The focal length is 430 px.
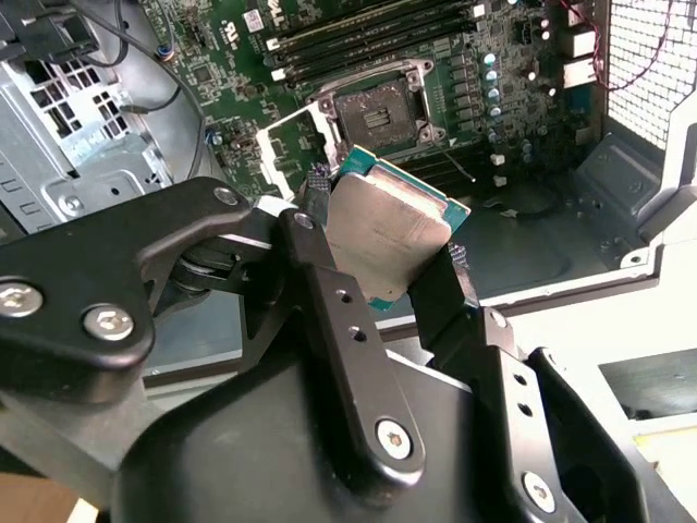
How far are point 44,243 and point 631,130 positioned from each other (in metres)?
0.332

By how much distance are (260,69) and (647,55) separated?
257mm

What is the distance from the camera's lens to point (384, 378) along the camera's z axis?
0.072 m

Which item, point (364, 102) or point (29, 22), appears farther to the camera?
point (364, 102)

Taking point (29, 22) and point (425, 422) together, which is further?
point (29, 22)

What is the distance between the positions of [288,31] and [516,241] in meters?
0.230

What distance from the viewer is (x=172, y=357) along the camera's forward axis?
12.46 inches

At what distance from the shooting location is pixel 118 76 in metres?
0.352

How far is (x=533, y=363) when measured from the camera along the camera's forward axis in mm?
112

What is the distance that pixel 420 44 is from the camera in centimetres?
31.8

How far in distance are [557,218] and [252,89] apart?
257 millimetres

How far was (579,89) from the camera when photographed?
32.7 cm

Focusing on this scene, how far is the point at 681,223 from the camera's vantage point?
0.237 metres

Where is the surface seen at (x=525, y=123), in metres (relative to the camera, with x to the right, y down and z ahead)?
(0.146, -0.111, 0.352)

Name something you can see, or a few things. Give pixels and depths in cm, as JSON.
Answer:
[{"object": "cpu", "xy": [398, 245], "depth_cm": 14.3}]

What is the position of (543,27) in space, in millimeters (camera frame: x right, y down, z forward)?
(141, -165, 305)

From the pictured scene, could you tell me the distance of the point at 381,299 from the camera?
15.8 centimetres

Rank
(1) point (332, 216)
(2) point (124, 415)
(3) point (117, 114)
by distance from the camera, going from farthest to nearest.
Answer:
(3) point (117, 114) → (1) point (332, 216) → (2) point (124, 415)
